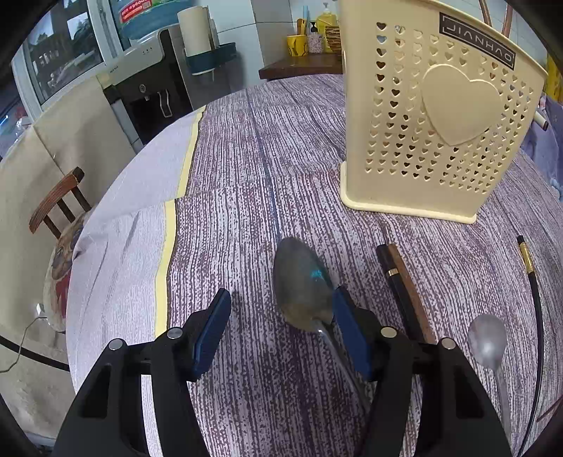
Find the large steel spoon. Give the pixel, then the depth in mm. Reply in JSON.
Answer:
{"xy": [302, 284], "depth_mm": 115}

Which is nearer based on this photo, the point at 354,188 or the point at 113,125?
the point at 354,188

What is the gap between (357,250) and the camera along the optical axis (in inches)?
5.49

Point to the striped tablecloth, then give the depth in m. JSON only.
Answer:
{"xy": [246, 176], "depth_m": 0.200}

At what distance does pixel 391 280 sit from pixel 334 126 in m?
0.202

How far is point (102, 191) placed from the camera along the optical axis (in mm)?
587

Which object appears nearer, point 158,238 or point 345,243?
point 345,243

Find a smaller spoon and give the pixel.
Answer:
[488, 341]

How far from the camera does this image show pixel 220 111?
1.021ft

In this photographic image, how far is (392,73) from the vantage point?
2.83 inches

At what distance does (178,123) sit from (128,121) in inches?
22.03

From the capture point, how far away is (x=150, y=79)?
0.440 metres

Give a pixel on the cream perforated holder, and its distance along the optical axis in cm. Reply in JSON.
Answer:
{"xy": [439, 116], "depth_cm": 8.0}

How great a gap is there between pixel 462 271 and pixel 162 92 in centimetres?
79.7

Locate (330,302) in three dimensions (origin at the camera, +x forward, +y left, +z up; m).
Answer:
(0.113, -0.027, -0.037)

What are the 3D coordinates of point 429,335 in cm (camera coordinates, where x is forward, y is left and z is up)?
(9.8, -8.9, -6.0)

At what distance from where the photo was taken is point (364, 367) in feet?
0.209

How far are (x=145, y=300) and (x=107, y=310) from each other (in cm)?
5.0

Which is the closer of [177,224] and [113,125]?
[177,224]

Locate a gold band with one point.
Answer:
[526, 258]

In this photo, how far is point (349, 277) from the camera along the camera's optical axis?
0.130 m

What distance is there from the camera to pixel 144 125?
63.2 centimetres
